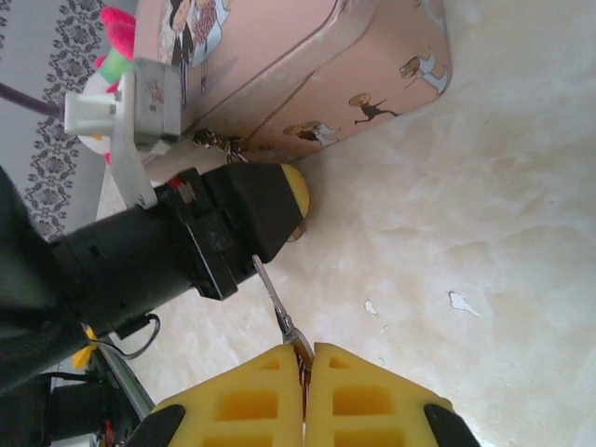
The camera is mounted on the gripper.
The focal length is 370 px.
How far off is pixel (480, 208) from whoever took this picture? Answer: 17.2 centimetres
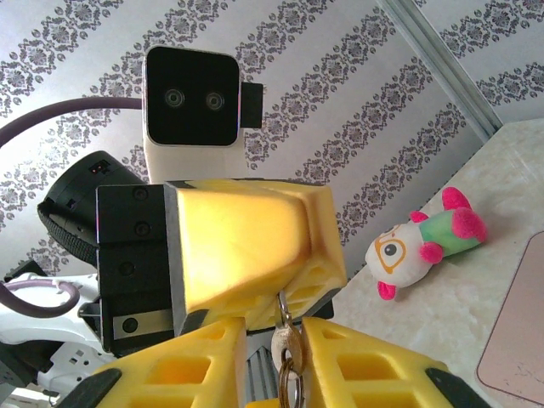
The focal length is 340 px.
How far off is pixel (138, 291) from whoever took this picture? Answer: 13.6 centimetres
